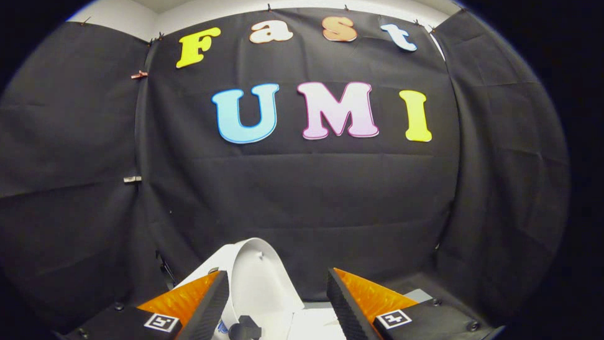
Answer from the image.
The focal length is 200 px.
Operator: Find the real distance, not the image one, between the spot at <144, 175> and the spot at <201, 224>.
(A) 45 centimeters (B) 99 centimeters
Robot: A
Operator: At what distance from the camera does the spot at <201, 224> appear?
(A) 340 centimeters (B) 178 centimeters (C) 93 centimeters (D) 48 centimeters
Robot: C
Operator: Find the distance between the spot at <119, 234> and the spot at <417, 76>.
(A) 308 centimeters (B) 854 centimeters (C) 185 centimeters (D) 512 centimeters
Robot: C
Operator: Compare the depth of the spot at <437, 131> and the spot at <119, 234>; which is closer to the camera?
(A) the spot at <119, 234> (B) the spot at <437, 131>
Robot: A
